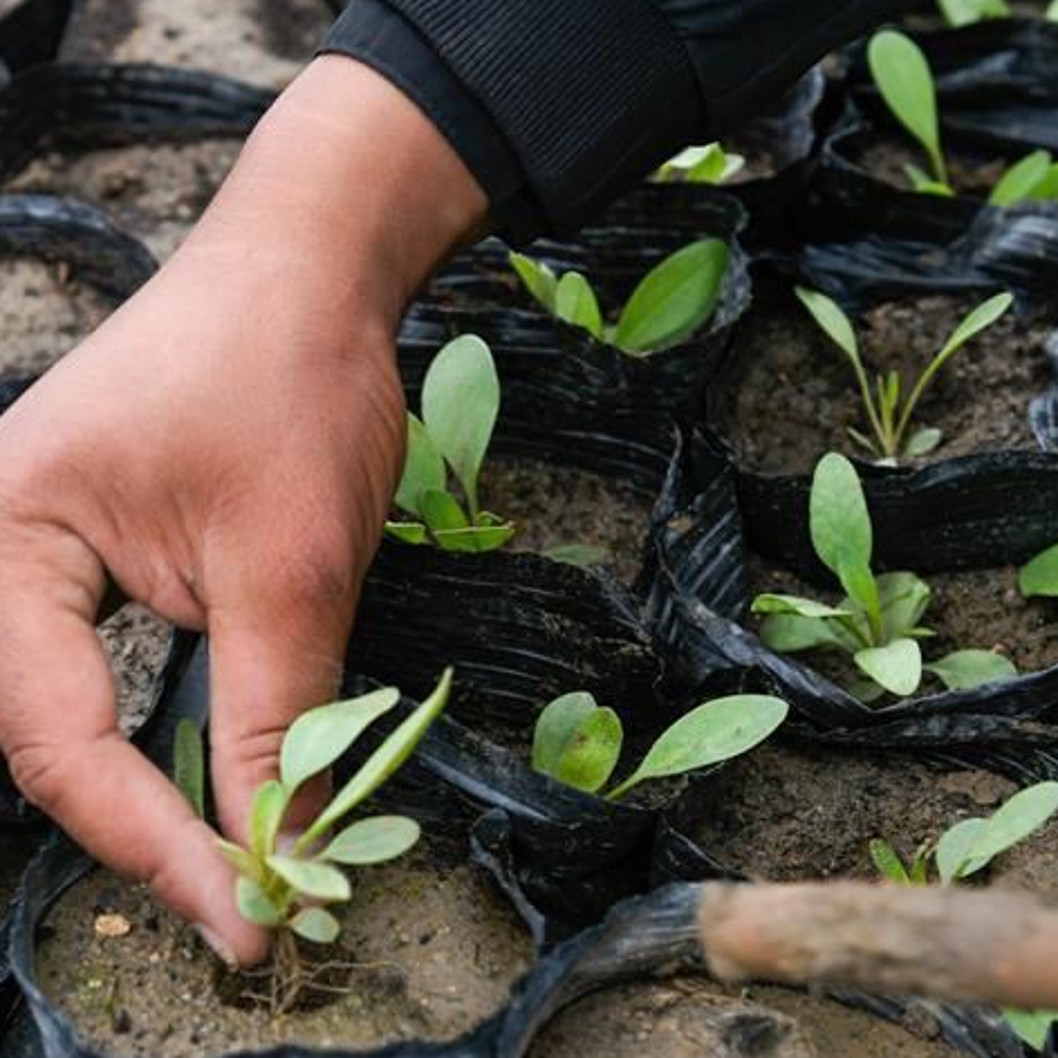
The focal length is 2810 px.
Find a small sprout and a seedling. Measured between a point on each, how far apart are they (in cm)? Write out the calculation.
Small sprout: pixel (673, 754), depth: about 58.7 cm
Seedling: pixel (326, 841), depth: about 56.5 cm
Difference in the image plane: about 7.4 cm
Depth difference = 58.7 - 56.5 = 2.2 cm
Distance = sqrt(difference in the image plane^2 + depth difference^2) = sqrt(7.4^2 + 2.2^2) = 7.7 cm
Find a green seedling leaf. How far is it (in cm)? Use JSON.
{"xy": [386, 758], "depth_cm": 51.4}
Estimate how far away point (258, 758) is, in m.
0.547
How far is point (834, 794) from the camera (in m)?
0.621
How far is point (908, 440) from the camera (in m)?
0.726
